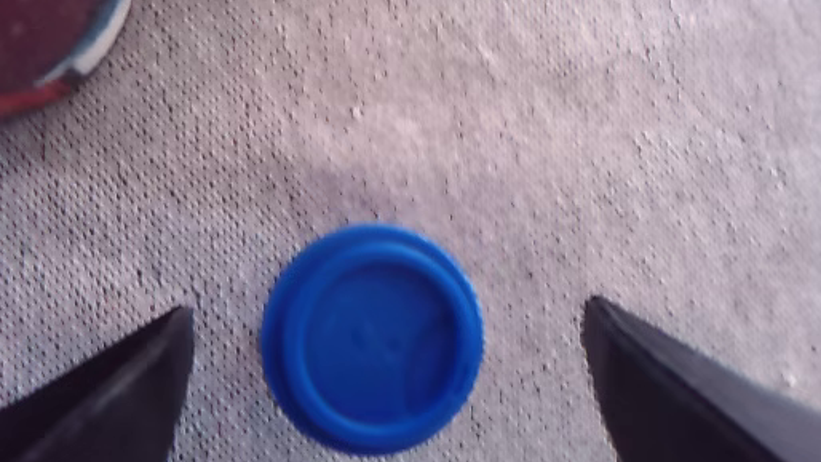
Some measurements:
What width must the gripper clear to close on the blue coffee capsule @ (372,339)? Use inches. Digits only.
1.4
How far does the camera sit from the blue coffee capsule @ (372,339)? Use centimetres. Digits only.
11.5
